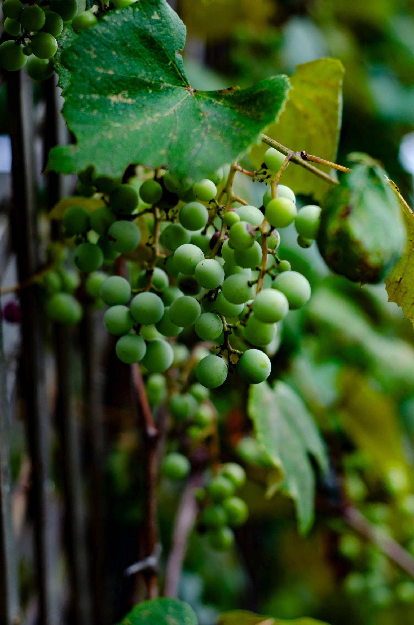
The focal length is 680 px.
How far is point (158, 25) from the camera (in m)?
0.250
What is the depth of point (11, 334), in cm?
39.1
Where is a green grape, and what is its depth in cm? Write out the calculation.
Position in the image: (293, 288)
Endpoints: (279, 265), (305, 302)
Size in the image = sqrt((305 - 279)^2 + (302 - 265)^2) = 45 px
Physical size ≈ 1.7 cm
Distance = focal length * physical size / size in the image = 680 * 1.7 / 45 = 25.7 cm
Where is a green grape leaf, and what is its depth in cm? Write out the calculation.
Position in the image: (289, 444)
Endpoints: (266, 382), (309, 527)
Size in the image = sqrt((309 - 266)^2 + (527 - 382)^2) = 151 px
Physical size ≈ 8.3 cm
Distance = focal length * physical size / size in the image = 680 * 8.3 / 151 = 37.4 cm
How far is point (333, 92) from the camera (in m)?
0.315
